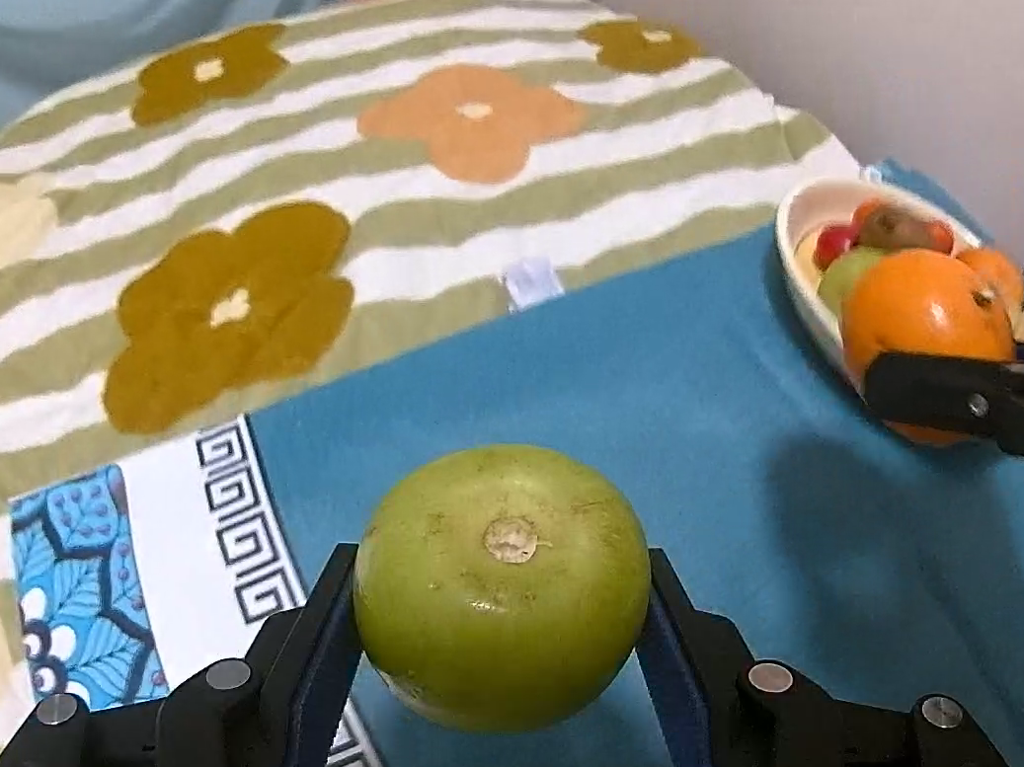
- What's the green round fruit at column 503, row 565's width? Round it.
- 5 centimetres
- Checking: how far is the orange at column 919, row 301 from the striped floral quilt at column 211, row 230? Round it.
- 63 centimetres
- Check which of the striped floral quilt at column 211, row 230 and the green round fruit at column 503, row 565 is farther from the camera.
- The striped floral quilt
